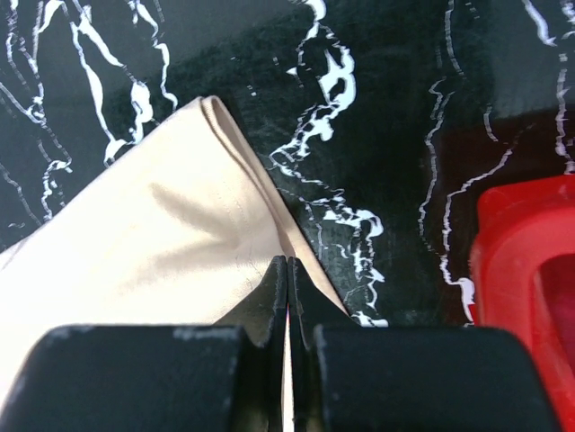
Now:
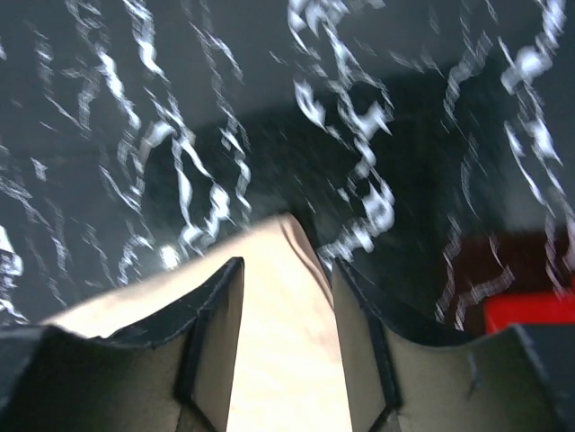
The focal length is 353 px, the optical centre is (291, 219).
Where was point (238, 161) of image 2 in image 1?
[153, 40]
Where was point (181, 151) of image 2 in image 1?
[81, 36]
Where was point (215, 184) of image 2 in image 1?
[131, 79]
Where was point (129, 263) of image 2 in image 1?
[49, 193]
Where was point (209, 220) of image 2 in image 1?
[134, 129]
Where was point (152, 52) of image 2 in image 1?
out of view
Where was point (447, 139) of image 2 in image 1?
out of view
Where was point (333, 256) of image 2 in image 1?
[287, 157]
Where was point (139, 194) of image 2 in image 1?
[40, 102]
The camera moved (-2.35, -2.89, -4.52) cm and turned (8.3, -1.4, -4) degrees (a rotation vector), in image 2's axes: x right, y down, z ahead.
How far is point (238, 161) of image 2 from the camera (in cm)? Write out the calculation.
In image 1: (153, 40)
Lens distortion: small
Corrected for the turn = (153, 40) rotated by (-8.3, 1.4, 4) degrees = (181, 93)
Shift in y = 93 - 161 = -68 px
Pixels from centre = 93 - 219 = -126 px
Depth = (focal length * move down - pixels from centre * move ahead) / shift = (353 * (-2.89) - (-126) * (-4.52)) / (-68) = (-1020.17 - 569.52) / (-68) = -1589.69 / (-68) = 23.4 cm
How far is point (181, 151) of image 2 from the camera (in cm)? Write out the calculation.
In image 1: (81, 36)
Lens distortion: small
Corrected for the turn = (81, 36) rotated by (-8.3, 1.4, 4) degrees = (116, 86)
Shift in x = 116 - 181 = -65 px
Pixels from centre = 116 - 291 = -175 px
Depth = (focal length * move right - pixels from centre * move ahead) / shift = (353 * (-2.35) - (-175) * (-4.52)) / (-65) = (-829.55 - 791) / (-65) = -1620.55 / (-65) = 24.9 cm
